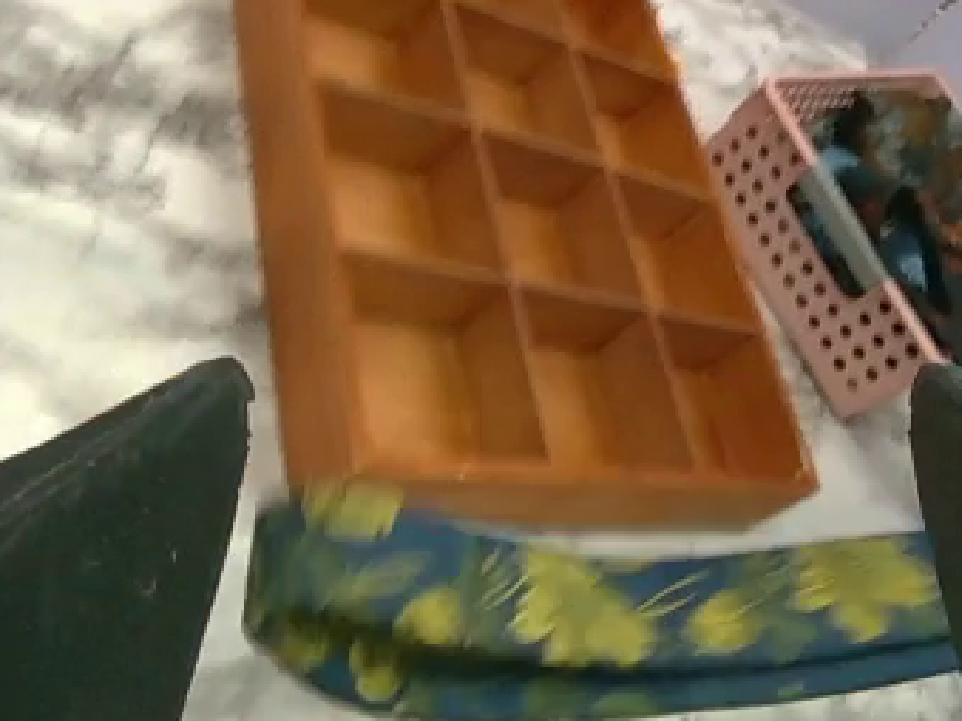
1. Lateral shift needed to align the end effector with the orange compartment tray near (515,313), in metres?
left 0.040 m
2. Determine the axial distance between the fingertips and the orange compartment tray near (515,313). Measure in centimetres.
19.7 cm
